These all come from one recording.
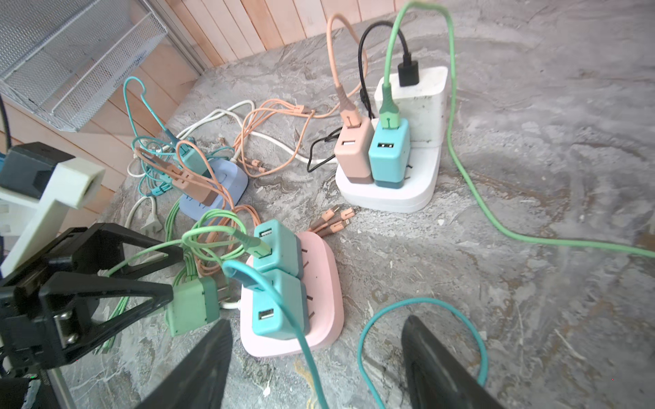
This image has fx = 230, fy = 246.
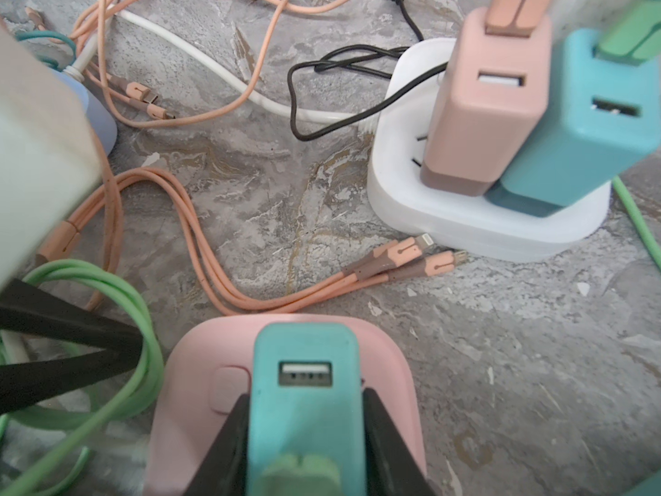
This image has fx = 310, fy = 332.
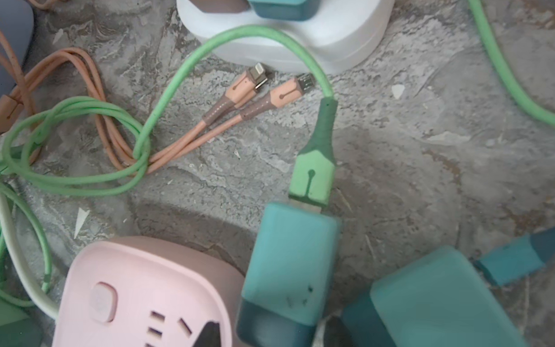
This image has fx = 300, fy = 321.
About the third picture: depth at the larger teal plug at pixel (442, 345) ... 9.6 cm
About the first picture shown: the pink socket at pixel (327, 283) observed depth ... 20.0 cm
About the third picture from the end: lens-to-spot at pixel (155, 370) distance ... 27.0 cm
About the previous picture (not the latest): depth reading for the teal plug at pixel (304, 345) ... 7.3 cm
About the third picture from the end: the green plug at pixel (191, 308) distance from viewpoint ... 23.2 cm
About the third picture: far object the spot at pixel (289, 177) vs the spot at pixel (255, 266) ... The spot at pixel (289, 177)
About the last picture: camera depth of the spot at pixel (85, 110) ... 18.0 cm
